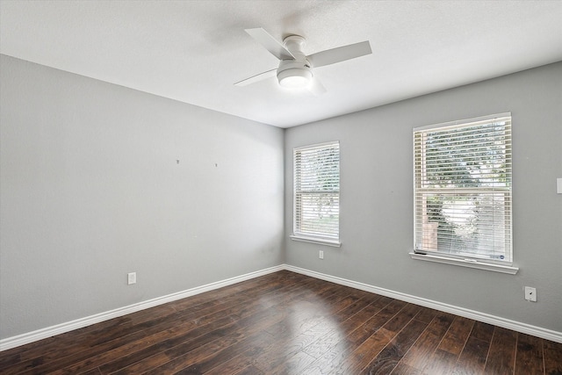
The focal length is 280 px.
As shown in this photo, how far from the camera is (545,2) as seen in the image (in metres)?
1.71

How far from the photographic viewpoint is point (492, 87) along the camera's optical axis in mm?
2795

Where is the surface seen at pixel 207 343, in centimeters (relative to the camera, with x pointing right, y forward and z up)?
(-65, 243, -138)

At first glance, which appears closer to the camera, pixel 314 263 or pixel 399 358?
pixel 399 358

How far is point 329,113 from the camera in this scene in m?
4.00

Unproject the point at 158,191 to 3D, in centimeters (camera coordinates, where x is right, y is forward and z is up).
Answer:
(-147, 331, -4)

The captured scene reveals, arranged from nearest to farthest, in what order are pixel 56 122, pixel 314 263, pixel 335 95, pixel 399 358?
pixel 399 358 → pixel 56 122 → pixel 335 95 → pixel 314 263

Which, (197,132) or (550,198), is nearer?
(550,198)

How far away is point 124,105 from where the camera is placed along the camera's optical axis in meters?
3.05

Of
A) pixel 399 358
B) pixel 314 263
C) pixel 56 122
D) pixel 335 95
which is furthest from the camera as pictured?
pixel 314 263

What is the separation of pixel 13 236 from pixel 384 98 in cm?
402

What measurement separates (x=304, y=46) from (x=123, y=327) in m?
3.09

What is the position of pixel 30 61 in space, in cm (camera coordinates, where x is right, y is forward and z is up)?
(-225, 248, 113)

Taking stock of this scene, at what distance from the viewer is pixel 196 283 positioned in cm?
364

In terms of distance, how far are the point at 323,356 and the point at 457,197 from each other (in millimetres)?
2171

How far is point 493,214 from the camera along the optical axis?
2.79 metres

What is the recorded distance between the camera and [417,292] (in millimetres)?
3270

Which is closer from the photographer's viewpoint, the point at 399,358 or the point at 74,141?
the point at 399,358

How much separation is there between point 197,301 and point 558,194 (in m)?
3.85

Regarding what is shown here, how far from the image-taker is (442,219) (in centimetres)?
313

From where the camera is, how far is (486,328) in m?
2.65

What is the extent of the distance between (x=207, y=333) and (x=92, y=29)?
2.68 metres

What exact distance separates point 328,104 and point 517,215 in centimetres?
232
